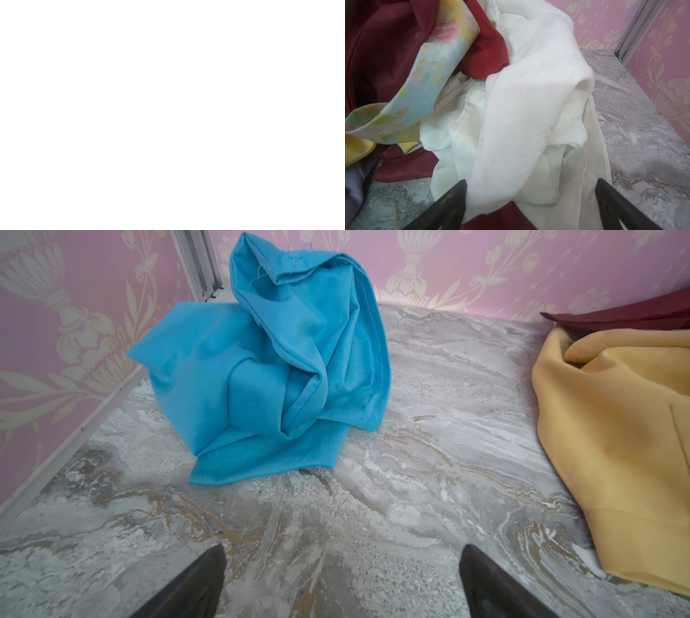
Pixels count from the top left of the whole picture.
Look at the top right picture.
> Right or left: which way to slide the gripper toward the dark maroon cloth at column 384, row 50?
left
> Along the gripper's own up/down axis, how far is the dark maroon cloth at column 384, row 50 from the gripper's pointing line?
8.2 cm up
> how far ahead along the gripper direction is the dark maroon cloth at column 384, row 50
approx. 5.7 cm
